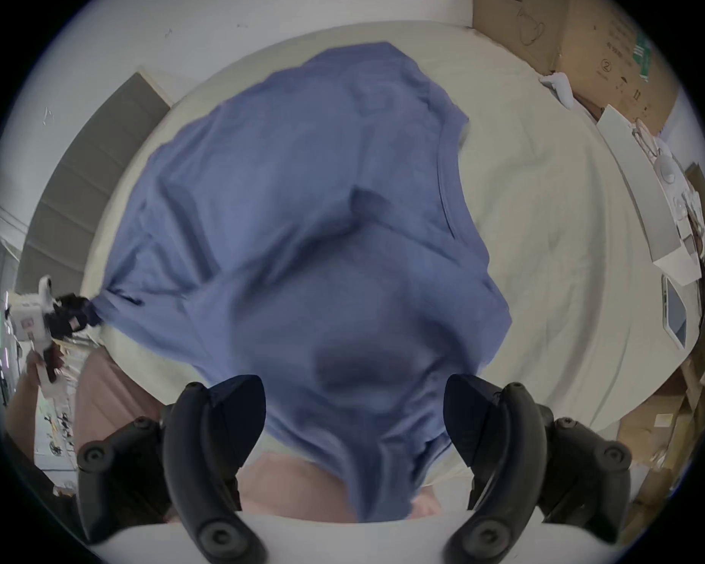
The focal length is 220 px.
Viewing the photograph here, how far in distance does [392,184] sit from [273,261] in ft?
0.359

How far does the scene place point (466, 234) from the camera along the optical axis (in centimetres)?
13.8

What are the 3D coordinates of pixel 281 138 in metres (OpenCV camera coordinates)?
(-0.078, -0.157, 0.194)

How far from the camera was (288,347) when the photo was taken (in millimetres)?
136

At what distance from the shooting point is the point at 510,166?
5.68 inches

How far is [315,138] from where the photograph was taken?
0.606 ft

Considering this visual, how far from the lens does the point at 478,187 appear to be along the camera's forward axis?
145 millimetres

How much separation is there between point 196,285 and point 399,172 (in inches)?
8.21

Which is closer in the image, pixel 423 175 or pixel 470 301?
pixel 470 301

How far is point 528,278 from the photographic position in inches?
5.05

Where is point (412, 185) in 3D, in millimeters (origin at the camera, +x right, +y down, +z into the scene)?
(47, -75, 154)

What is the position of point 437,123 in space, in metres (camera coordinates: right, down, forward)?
(0.085, -0.160, 0.169)

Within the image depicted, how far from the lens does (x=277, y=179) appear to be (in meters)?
0.169

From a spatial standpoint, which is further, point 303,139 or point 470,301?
point 303,139

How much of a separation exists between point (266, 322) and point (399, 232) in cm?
11.1

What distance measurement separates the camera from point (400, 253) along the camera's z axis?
0.140 meters

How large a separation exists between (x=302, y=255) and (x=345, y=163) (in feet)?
0.297

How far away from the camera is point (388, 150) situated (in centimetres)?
16.8

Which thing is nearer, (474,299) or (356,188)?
(474,299)

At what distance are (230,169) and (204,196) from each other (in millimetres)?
43

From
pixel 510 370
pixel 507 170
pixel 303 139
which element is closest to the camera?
pixel 510 370

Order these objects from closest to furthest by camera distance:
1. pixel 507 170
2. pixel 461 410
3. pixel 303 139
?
pixel 461 410
pixel 507 170
pixel 303 139

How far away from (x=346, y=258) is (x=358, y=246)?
0.039 feet
